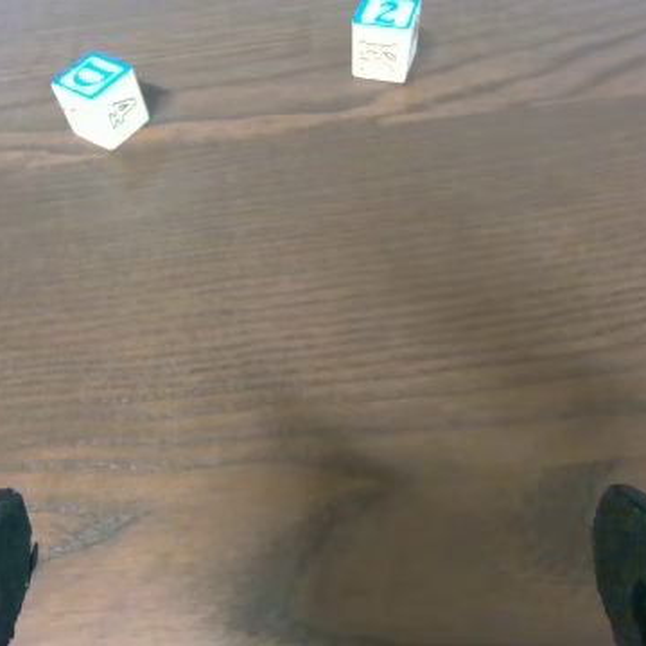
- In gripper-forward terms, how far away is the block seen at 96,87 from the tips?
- It's 223 mm.
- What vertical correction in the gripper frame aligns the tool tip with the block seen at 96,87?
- Move the gripper 58 mm up.
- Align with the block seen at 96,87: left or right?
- Should be left.
